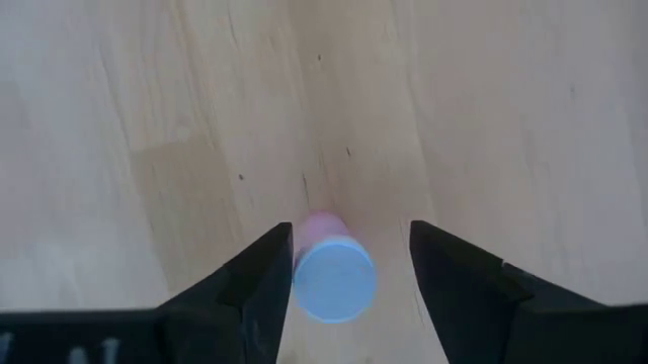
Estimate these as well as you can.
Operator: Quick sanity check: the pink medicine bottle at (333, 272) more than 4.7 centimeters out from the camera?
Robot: yes
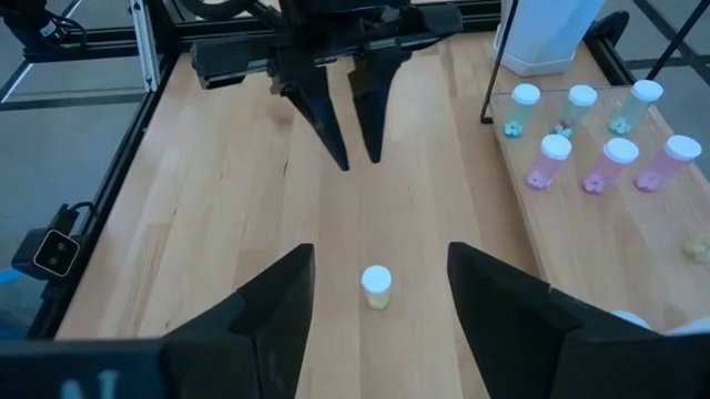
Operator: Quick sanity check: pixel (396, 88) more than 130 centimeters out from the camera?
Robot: no
